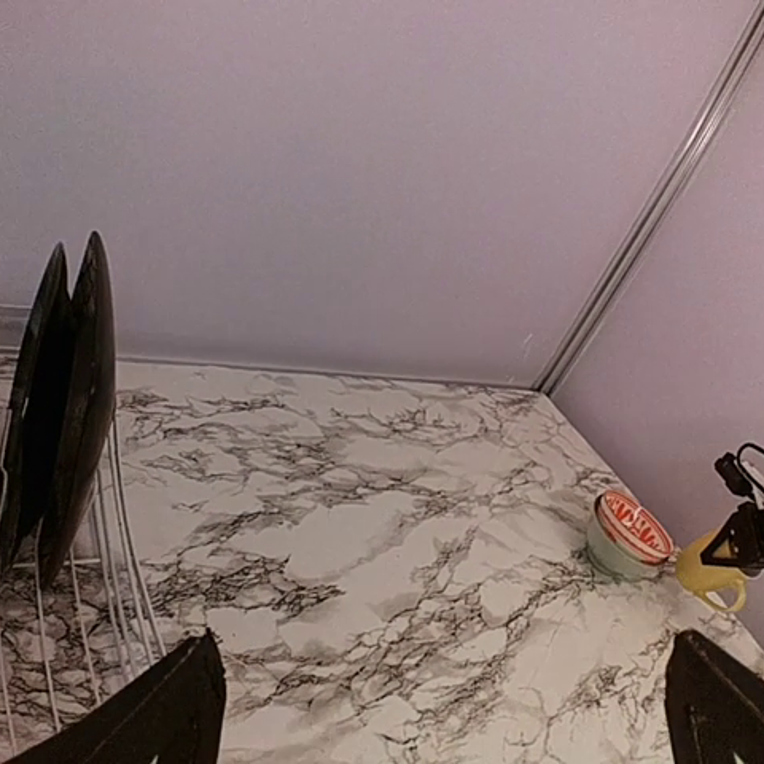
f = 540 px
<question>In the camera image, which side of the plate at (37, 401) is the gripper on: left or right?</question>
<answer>Right</answer>
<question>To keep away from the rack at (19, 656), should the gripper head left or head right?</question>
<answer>Right</answer>
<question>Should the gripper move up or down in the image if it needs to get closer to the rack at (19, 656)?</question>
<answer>Down</answer>
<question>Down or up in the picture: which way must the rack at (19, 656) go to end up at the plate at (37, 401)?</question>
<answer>Up</answer>
